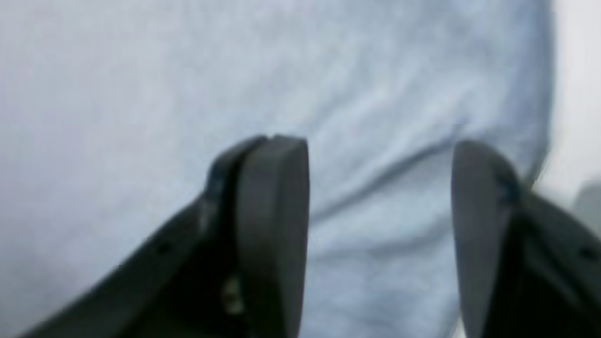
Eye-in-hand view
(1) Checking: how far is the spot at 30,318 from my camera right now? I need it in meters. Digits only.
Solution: 0.458
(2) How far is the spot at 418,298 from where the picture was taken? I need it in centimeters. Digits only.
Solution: 19.9
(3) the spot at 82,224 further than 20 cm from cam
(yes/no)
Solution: yes
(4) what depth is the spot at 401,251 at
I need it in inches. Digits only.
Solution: 8.0
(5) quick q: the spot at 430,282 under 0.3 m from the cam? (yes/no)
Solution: yes
